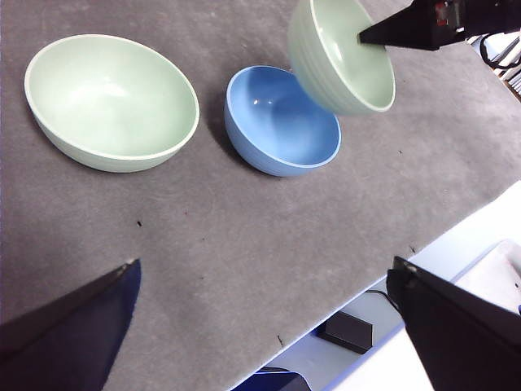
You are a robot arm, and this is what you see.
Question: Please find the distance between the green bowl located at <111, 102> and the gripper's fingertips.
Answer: 304 millimeters.

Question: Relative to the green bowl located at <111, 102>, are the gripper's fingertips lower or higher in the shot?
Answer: Lower.

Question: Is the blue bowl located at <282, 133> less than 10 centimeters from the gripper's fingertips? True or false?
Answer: False.

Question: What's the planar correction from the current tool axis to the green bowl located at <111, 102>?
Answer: 153 millimeters left / 30 millimeters up.

